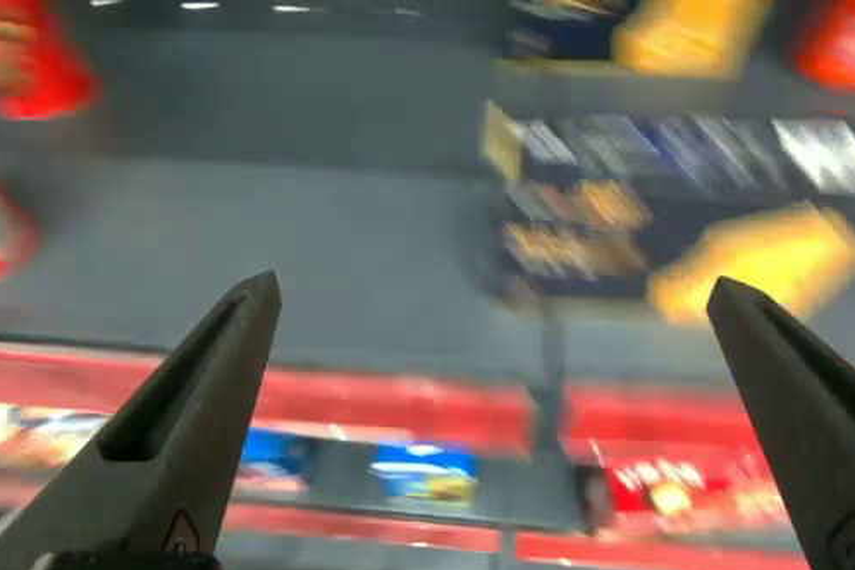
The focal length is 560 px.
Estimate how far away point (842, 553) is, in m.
0.08
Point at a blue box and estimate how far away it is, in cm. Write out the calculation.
Position in the image: (424, 472)
Edge pixels: (372, 467), (475, 476)
Apparent size = √((475 - 372)² + (476 - 467)²) = 103 px
True size ≈ 10.4 cm
Depth = focal length × true size / apparent size = 560 × 10.4 / 103 = 56.5 cm
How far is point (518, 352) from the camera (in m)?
0.30
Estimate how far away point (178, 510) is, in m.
0.08
